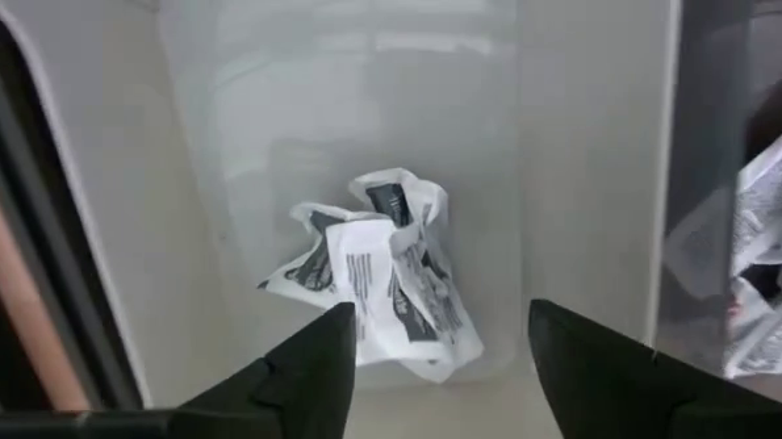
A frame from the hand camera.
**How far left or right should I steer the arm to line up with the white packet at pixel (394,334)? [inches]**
left by 0.5 in

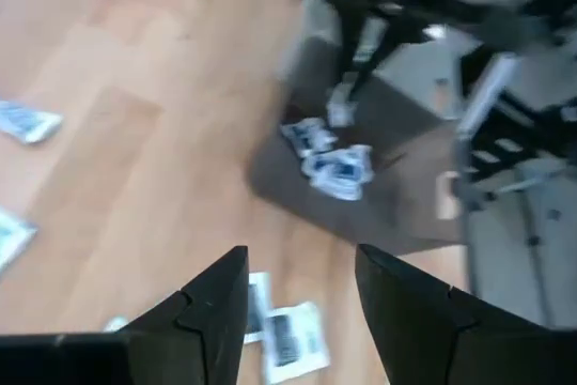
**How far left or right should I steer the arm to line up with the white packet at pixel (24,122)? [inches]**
left by 7.2 in

